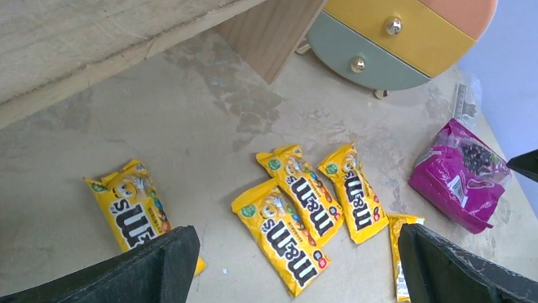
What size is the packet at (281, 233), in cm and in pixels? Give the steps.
True span: about 12.0 cm
Edge pixels: (250, 189), (313, 279)
Span in the image = sqrt((313 - 250)^2 + (279 - 189)^2) = 110 px
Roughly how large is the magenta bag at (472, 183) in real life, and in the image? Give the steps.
True span: about 12.8 cm
Edge pixels: (428, 149), (497, 203)
Span in the image = sqrt((497 - 428)^2 + (203 - 149)^2) = 88 px
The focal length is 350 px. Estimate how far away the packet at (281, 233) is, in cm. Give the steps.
Depth = focal length * true span / span in the image = 350 * 12.0 / 110 = 38.2 cm
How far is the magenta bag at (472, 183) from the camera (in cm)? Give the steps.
Depth = focal length * true span / span in the image = 350 * 12.8 / 88 = 50.9 cm
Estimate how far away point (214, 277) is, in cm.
34.9
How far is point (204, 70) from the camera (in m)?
0.441
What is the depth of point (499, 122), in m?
0.753
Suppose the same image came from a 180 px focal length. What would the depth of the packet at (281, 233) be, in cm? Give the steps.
Depth = focal length * true span / span in the image = 180 * 12.0 / 110 = 19.6 cm
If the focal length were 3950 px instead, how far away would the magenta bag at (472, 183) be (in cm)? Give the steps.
Depth = focal length * true span / span in the image = 3950 * 12.8 / 88 = 574.5 cm
